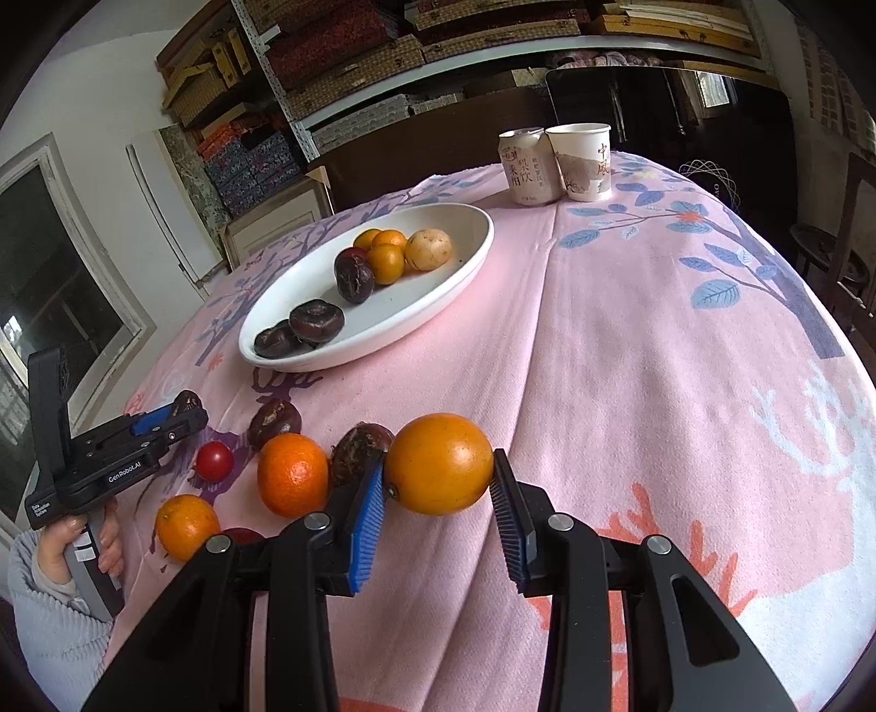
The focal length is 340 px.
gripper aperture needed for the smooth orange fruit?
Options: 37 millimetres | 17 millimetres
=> 37 millimetres
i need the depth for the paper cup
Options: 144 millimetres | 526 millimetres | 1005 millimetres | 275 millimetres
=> 275 millimetres
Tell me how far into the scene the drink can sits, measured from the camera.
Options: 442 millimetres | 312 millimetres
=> 312 millimetres
